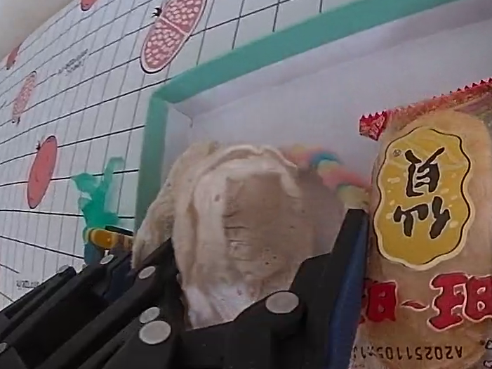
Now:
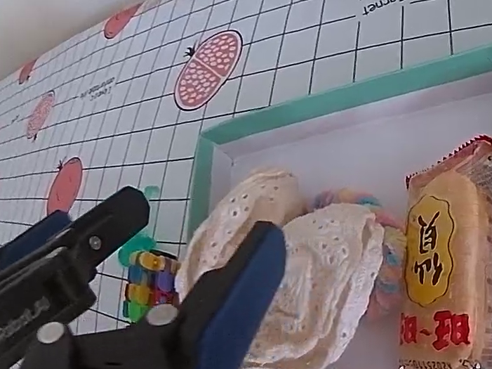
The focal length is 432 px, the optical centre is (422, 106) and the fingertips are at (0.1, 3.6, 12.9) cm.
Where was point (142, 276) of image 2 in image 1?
[95, 255]
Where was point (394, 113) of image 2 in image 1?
[363, 52]
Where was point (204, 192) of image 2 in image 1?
[156, 160]
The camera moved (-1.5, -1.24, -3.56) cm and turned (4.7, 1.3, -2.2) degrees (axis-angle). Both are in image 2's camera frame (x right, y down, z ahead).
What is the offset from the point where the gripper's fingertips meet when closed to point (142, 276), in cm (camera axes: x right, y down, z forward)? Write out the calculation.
In image 1: (95, 255)
Lens distortion: too large to triangulate
Depth ≈ 17.7 cm
Right of the camera ≈ -14.6 cm
Down from the camera ≈ 8.8 cm
Offset = (right, down, depth) - fingertips = (-14.6, 8.8, 17.7) - (0.1, 3.6, 12.9) = (-14.7, 5.2, 4.8) cm
Would closing now pinch that exact spot? no
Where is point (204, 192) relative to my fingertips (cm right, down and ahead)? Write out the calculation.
In image 1: (156, 160)
Lens distortion: too large to triangulate
Depth ≈ 20.6 cm
Right of the camera ≈ -11.6 cm
Down from the camera ≈ 4.6 cm
Offset = (right, down, depth) - fingertips = (-11.6, 4.6, 20.6) - (0.1, 3.6, 12.9) = (-11.7, 1.0, 7.7) cm
Would closing now pinch that exact spot? no
